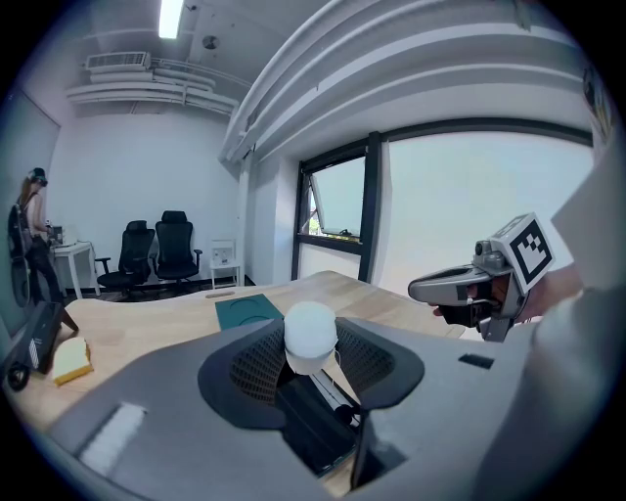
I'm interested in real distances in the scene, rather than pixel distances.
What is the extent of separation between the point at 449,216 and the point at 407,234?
0.987 ft

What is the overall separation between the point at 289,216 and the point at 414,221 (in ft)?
4.125

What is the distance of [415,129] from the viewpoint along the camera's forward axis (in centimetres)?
73.3

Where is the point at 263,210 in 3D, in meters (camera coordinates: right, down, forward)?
(-0.631, -0.491, 1.811)

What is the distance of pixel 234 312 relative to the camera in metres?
0.334

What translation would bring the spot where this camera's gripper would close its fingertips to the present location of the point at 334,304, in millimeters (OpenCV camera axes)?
(75, 165, 445)

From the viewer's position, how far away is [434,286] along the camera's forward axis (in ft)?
0.479

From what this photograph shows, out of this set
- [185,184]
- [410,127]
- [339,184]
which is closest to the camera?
[410,127]

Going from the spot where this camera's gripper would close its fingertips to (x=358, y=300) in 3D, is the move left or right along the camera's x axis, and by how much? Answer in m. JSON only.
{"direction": "right", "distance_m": 0.185}

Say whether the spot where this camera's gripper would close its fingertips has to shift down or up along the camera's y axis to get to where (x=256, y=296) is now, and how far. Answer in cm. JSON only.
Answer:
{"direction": "down", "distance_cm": 9.5}

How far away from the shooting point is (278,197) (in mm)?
1533

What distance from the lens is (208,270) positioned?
2076 mm

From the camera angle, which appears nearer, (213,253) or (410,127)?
(410,127)

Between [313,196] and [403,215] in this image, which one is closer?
[403,215]

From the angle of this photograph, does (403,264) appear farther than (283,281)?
No

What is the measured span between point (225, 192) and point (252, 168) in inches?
22.69

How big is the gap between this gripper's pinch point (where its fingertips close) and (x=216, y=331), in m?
0.392

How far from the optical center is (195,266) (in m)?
1.622

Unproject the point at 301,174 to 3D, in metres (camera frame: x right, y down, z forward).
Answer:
(-0.130, -0.874, 1.623)

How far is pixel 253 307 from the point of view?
0.369 m

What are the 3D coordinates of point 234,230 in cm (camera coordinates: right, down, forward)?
(-130.6, -31.1, 228.2)

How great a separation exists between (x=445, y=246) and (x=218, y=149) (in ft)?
9.866

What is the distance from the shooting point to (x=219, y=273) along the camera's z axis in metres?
2.215

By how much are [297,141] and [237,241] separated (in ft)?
5.036

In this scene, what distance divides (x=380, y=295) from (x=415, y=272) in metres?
0.456

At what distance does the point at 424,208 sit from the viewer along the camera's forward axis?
2.702ft

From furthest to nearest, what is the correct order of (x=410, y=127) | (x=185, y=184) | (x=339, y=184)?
(x=185, y=184), (x=339, y=184), (x=410, y=127)
